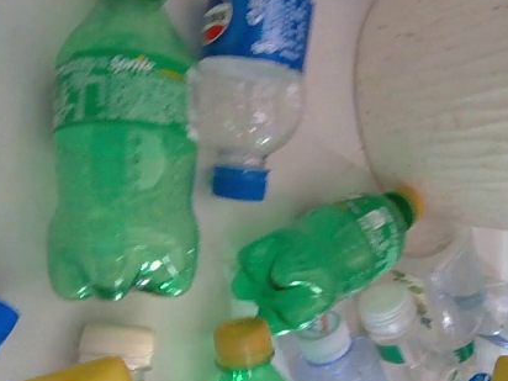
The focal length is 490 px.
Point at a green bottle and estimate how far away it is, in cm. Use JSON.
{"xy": [122, 227], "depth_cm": 18.7}
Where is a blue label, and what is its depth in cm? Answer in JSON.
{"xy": [259, 16], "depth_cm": 23.9}
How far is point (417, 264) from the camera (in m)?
0.348
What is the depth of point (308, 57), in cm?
33.8
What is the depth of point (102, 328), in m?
0.222
